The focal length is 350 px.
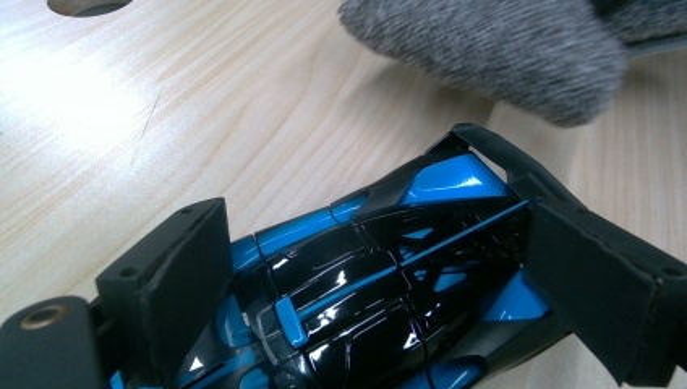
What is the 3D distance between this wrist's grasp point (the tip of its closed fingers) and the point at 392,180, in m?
0.014

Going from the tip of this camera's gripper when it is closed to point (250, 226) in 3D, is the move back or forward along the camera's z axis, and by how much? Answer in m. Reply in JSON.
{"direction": "forward", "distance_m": 0.019}

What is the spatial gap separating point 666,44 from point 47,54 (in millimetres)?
285

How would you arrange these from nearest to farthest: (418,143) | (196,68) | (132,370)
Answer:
(132,370) < (418,143) < (196,68)

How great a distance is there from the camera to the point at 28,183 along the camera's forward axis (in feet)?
0.451

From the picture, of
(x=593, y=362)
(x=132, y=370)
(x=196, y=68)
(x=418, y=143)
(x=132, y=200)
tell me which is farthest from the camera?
(x=196, y=68)

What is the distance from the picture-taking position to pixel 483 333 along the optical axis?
3.43 inches

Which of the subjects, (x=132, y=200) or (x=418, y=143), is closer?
(x=132, y=200)

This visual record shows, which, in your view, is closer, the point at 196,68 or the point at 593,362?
the point at 593,362

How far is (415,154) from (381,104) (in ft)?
0.111

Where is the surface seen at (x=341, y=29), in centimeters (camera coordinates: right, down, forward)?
(-0.2, -9.6, 20.4)

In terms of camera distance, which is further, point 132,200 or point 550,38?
point 132,200

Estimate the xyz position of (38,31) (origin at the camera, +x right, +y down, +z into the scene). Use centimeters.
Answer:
(-16.6, -8.9, 19.0)

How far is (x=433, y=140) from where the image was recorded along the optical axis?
16.0 cm

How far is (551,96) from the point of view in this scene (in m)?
0.118

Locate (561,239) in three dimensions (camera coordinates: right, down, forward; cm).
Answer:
(4.6, 0.9, 7.3)

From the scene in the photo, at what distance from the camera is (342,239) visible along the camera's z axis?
95 mm

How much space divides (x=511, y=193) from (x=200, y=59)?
164 millimetres

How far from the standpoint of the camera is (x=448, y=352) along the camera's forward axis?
8.5 centimetres

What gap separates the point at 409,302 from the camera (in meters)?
0.084

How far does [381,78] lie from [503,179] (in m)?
0.094

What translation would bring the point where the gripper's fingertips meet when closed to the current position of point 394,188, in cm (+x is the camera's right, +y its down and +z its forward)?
(0.6, -0.9, -0.2)

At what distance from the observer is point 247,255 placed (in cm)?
9.1

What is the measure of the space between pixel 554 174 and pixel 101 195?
0.188 metres

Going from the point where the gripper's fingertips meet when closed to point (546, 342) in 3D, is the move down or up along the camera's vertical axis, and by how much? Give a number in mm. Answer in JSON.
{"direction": "down", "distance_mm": 31}

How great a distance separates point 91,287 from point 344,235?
9.0 centimetres

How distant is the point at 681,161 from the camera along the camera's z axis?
161 millimetres
